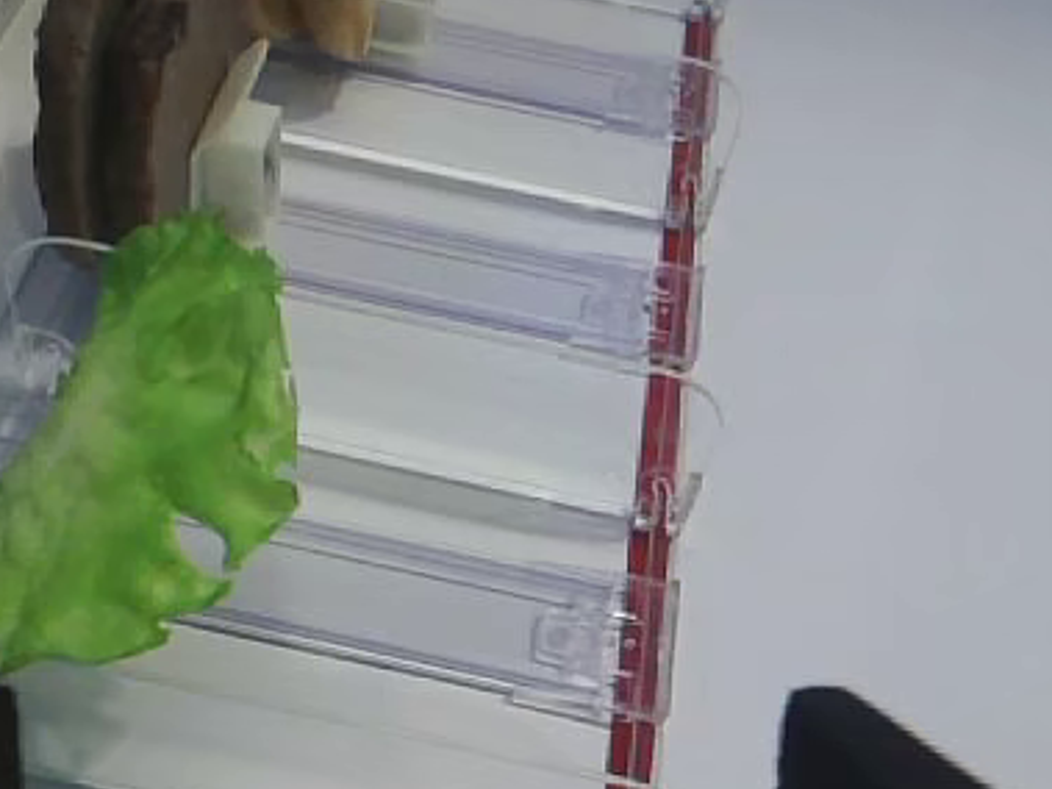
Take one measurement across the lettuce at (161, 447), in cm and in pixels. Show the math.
Physical size ≈ 8.9 cm
Edges: (30, 662), (274, 264)
Size in pixels = √((274 - 30)² + (662 - 264)²) = 467 px
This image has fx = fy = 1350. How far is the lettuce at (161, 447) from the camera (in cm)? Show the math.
Depth = focal length × physical size / size in pixels = 1350 × 8.9 / 467 = 25.7 cm
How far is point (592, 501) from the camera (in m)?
0.357
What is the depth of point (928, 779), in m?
0.099
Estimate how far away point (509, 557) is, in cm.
34.4
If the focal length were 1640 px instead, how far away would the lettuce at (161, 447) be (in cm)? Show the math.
Depth = focal length × physical size / size in pixels = 1640 × 8.9 / 467 = 31.3 cm
